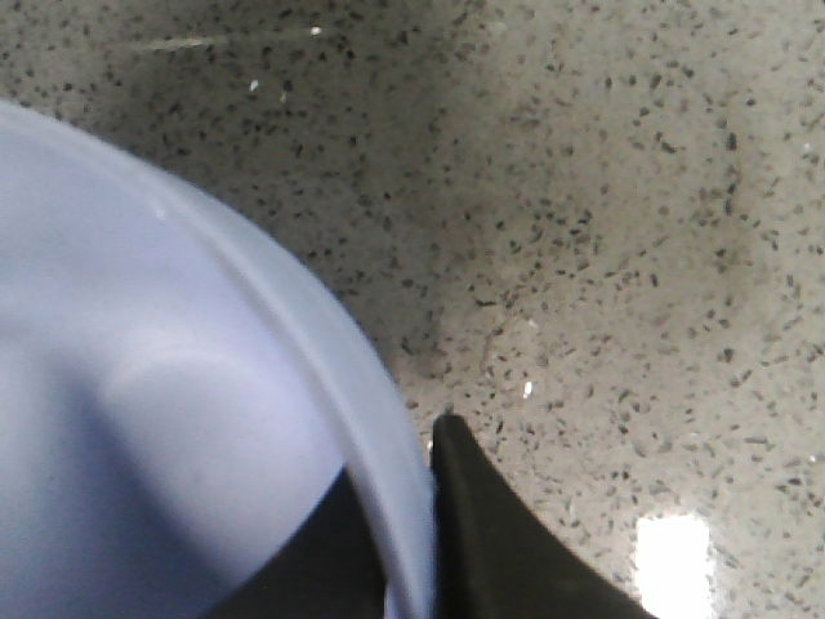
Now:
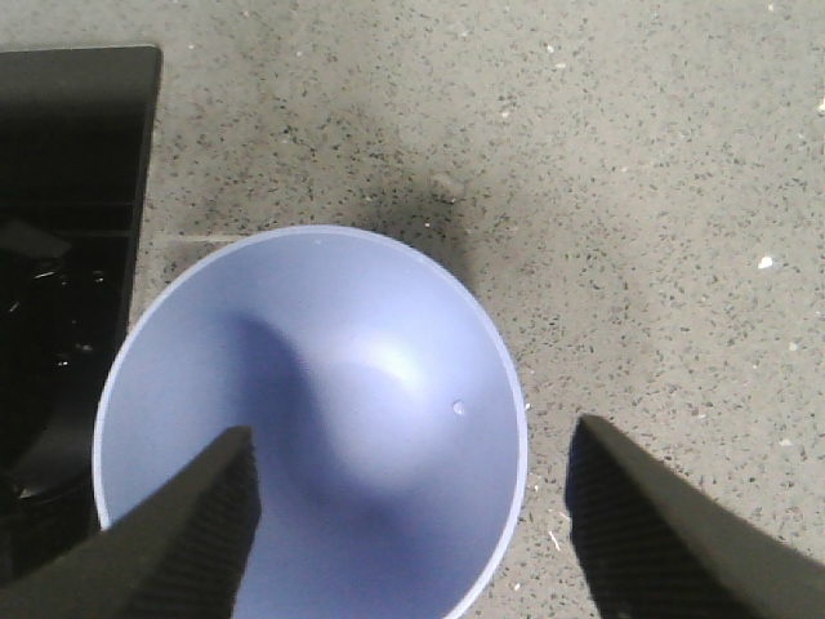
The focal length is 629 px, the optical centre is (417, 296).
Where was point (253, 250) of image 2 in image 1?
out of view
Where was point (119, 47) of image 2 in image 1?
out of view
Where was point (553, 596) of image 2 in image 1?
out of view
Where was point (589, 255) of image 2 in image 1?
[657, 78]
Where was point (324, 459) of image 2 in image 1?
[164, 505]
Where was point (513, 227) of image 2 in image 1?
[496, 25]
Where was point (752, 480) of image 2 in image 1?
out of view
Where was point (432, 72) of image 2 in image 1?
out of view
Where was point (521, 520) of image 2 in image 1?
hidden
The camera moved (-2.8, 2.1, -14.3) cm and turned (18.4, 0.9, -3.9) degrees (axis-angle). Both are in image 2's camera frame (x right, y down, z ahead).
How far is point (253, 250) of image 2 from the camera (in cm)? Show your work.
Match in image 1: out of view, so can't triangulate
Depth ~ 23.2 cm
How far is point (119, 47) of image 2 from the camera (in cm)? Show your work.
Match in image 1: out of view, so can't triangulate
Depth ~ 34.2 cm
